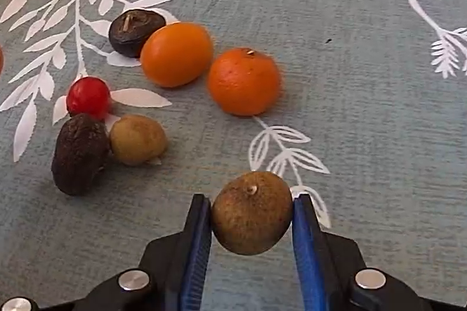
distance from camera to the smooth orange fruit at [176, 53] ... 221 millimetres
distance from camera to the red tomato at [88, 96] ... 204 millimetres
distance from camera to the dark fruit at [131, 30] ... 247 millimetres
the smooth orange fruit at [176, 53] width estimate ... 44 millimetres
